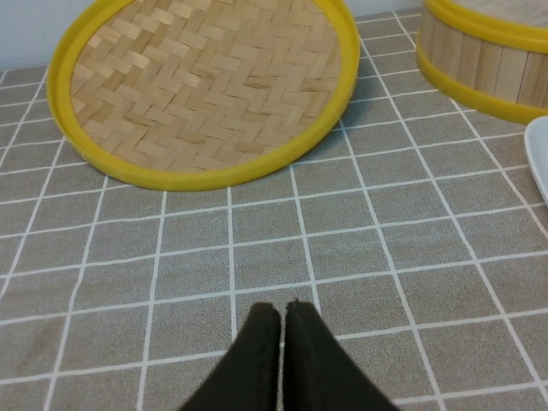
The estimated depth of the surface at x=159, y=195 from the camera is 38 cm.
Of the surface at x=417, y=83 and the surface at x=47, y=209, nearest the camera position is the surface at x=47, y=209.
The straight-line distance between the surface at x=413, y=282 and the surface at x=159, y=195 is 19 cm.
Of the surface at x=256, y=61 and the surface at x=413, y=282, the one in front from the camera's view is the surface at x=413, y=282.
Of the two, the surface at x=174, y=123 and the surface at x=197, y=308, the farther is the surface at x=174, y=123.
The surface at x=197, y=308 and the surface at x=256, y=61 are 25 cm apart.
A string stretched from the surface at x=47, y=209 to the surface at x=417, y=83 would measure 32 cm.
